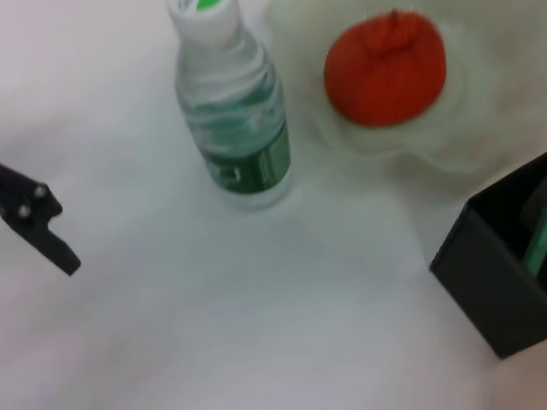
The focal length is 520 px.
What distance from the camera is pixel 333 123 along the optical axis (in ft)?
1.31

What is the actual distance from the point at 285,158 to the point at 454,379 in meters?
0.17

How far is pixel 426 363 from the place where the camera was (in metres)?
0.32

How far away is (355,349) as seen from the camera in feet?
1.09

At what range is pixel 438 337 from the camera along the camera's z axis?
1.084ft

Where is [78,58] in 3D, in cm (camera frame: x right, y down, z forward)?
(-17.6, -13.0, 45.9)

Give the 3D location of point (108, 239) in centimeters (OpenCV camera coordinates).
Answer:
(-12.4, 2.4, 37.8)

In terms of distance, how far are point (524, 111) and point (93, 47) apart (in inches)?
14.17

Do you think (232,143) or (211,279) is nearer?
(232,143)

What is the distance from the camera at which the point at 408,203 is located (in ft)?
1.22

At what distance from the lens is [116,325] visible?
0.35 meters

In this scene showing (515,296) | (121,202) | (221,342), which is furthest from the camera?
(121,202)

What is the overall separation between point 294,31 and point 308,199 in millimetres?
136

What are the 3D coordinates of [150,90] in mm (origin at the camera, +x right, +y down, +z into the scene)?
(-108, -97, 436)

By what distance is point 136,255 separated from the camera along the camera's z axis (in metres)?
0.37

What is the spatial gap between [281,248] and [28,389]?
18.8cm

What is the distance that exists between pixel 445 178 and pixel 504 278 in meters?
0.13

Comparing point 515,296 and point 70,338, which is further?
point 70,338

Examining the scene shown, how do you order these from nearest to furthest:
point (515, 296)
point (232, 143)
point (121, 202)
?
point (515, 296)
point (232, 143)
point (121, 202)

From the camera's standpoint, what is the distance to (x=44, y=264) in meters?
0.37

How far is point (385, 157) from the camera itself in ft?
1.28

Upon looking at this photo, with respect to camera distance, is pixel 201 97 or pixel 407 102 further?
pixel 407 102

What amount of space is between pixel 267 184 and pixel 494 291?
152 millimetres
